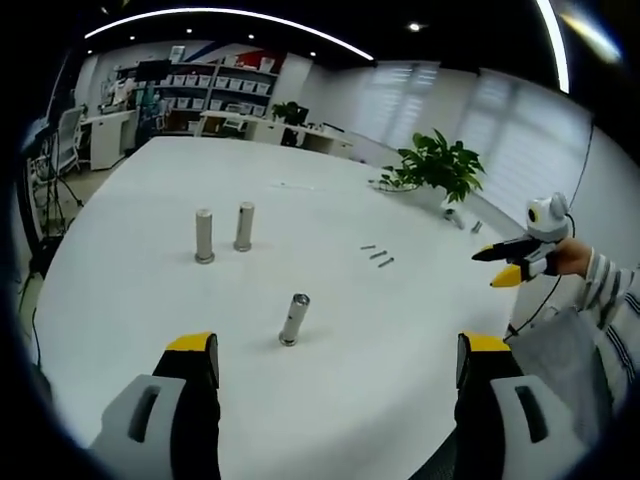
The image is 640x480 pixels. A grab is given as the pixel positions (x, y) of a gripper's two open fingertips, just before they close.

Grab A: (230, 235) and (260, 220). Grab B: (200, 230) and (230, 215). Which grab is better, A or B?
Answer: A

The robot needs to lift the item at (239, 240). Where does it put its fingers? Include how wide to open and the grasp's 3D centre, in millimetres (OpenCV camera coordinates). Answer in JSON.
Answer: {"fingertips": [[229, 224], [259, 228]], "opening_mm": 40, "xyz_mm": [-117, -24, 258]}

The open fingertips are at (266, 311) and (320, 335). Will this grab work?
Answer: Yes

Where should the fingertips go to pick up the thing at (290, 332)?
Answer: [[273, 312], [316, 326]]

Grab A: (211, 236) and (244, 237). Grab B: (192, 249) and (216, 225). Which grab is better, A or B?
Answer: B

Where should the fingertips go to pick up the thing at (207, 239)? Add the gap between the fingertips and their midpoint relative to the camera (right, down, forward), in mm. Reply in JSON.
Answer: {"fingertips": [[187, 235], [220, 235]], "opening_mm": 41, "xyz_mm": [-153, -11, 214]}

